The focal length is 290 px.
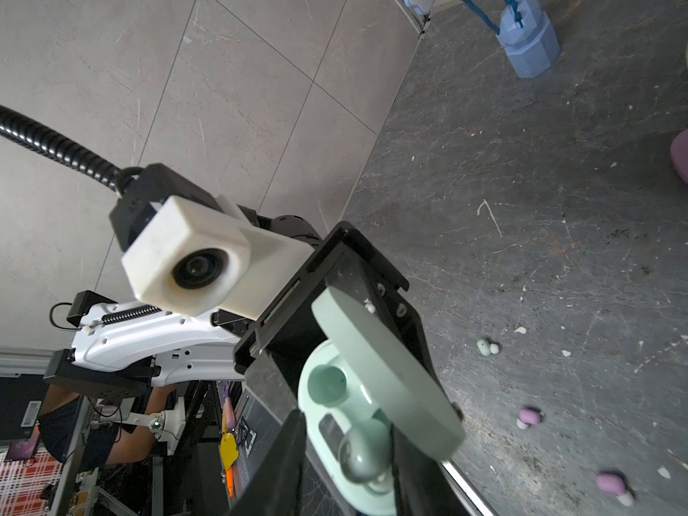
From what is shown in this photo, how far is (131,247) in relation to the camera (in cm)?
10.0

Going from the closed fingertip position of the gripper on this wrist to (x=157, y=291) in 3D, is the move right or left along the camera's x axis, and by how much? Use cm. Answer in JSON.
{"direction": "left", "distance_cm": 6.2}

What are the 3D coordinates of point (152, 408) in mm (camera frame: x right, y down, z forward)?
(-783, 579, 1202)

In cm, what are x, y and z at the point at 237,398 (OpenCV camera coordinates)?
(-33.7, 41.7, 92.0)

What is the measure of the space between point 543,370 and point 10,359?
91.2 cm

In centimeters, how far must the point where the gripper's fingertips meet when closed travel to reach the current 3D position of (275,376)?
5.2

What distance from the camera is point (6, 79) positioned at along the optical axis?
1.510ft

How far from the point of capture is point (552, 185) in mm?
388

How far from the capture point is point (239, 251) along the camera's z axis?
0.108m

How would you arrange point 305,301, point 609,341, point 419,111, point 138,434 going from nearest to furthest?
point 305,301 < point 609,341 < point 419,111 < point 138,434

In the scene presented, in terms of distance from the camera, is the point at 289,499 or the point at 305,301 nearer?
the point at 289,499

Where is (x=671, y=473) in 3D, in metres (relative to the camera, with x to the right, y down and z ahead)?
(0.294, 0.180, 0.251)

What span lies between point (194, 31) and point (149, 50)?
0.086 m

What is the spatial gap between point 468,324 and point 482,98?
14.88 inches

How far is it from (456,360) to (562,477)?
0.159m

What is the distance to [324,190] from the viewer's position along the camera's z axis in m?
0.794

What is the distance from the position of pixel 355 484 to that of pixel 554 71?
0.562 metres

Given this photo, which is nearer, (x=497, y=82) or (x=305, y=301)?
(x=305, y=301)

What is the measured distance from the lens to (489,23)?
0.402m

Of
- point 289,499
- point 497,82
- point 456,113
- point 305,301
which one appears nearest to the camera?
point 289,499

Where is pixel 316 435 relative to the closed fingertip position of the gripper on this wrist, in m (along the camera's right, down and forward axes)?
(-0.011, 0.012, 0.014)

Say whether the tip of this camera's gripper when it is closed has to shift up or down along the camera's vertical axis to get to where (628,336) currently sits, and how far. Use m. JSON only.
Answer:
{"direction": "down", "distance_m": 0.026}

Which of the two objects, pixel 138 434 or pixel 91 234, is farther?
pixel 138 434

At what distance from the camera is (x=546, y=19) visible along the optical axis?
39.8cm

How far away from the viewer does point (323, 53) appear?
0.674 meters

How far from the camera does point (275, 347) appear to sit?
5.83 inches

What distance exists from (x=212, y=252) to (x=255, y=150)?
0.632 m
